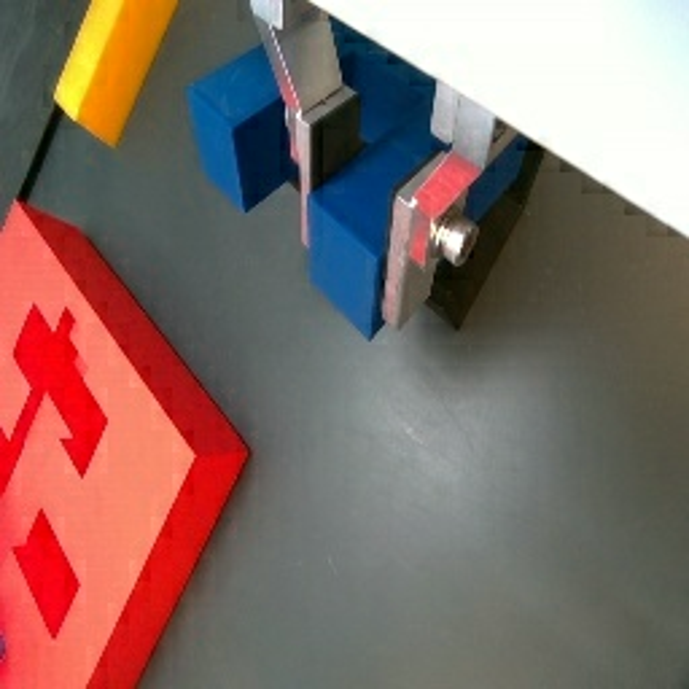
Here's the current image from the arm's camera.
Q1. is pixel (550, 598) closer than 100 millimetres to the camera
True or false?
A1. false

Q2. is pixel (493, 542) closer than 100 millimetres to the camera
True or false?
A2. false

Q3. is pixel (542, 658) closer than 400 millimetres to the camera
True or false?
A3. true

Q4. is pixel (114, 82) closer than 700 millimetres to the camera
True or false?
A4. true

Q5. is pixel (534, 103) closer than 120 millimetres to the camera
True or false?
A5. true

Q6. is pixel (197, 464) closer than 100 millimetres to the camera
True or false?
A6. false

